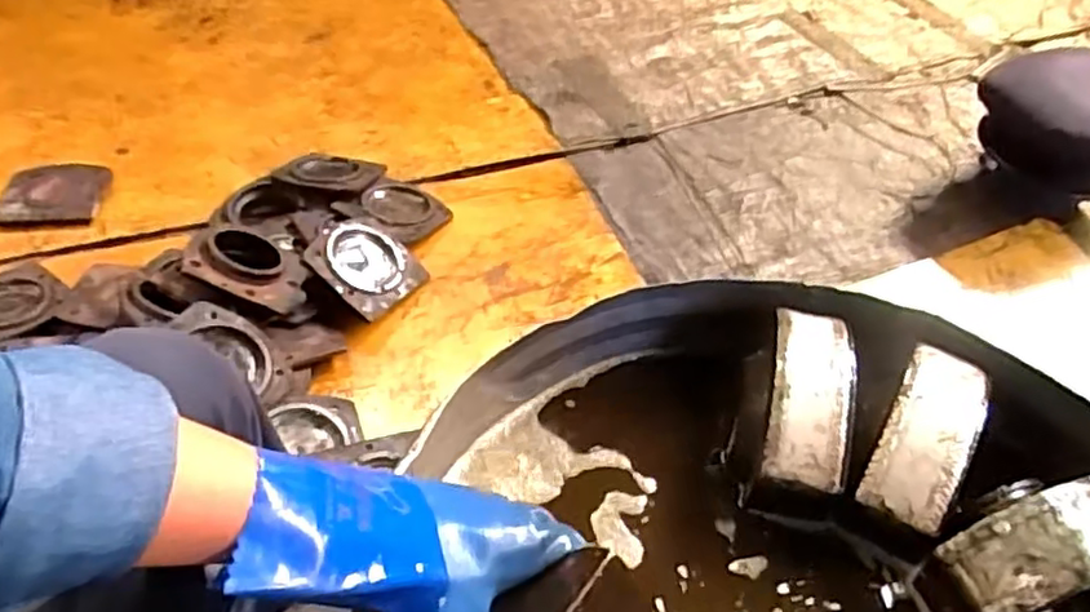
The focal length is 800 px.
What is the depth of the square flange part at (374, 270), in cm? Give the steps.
Opposite edges: (326, 227), (402, 301)
Physical size ~ 16.0 cm
Size in the image = sqrt((402 - 326)**2 + (301 - 227)**2) = 106 px
Distance = focal length * physical size / size in the image = 800 * 16.0 / 106 = 120.8 cm
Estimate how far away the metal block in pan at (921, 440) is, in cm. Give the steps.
Opposite edges: (962, 360), (895, 519)
Physical size ~ 12.9 cm
Size in the image = sqrt((962 - 895)**2 + (519 - 360)**2) = 173 px
Distance = focal length * physical size / size in the image = 800 * 12.9 / 173 = 59.7 cm
